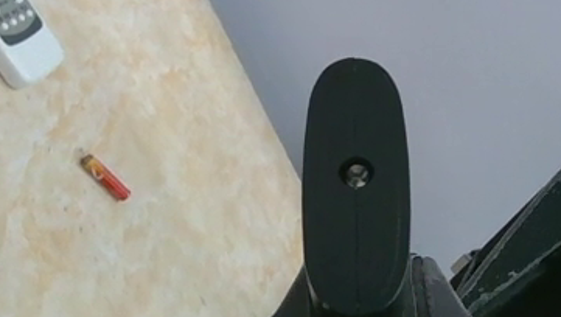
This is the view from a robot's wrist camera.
**Estimate how far from the lens point (347, 310) is. Report lengths in m. Tell me briefly.**
0.088 m.

**Less than 0.3 m between the lens and point (420, 89)?**
Nope.

**Need depth of point (417, 118) from the camera. Report lengths in m. Tell me briefly.**
Depth: 0.823 m.

